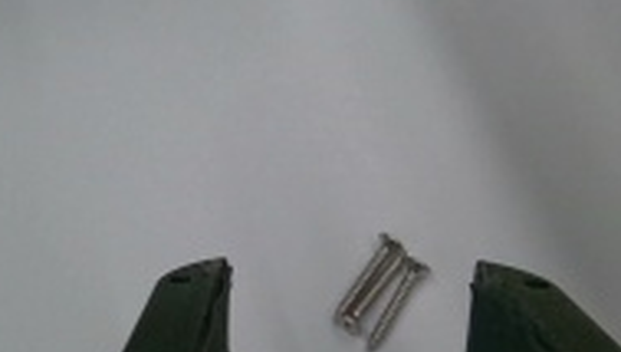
What distance separates the screws seen at 372,287 from the camera? -> 17.4 centimeters
What's the depth to pixel 300,291? -> 17.5 centimeters
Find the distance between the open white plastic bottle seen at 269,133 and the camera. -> can't see any open white plastic bottle
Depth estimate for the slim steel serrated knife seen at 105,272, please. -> no slim steel serrated knife in this image
